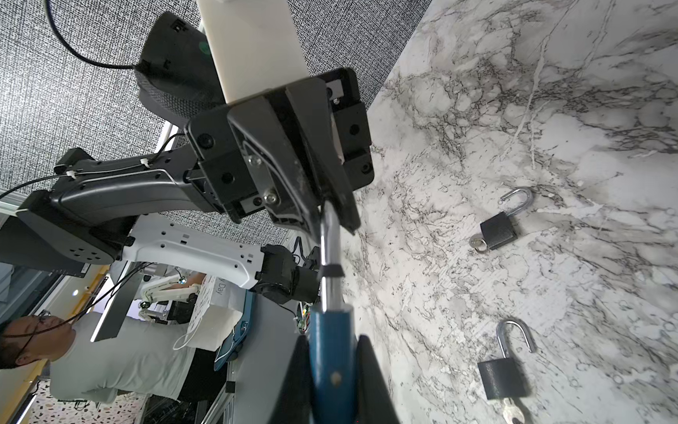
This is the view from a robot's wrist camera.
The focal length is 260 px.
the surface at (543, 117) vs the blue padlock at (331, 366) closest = blue padlock at (331, 366)
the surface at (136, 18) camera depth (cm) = 51.1
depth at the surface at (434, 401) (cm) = 29.0
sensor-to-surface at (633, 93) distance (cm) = 23.0
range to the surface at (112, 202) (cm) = 28.9
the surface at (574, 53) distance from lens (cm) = 28.2
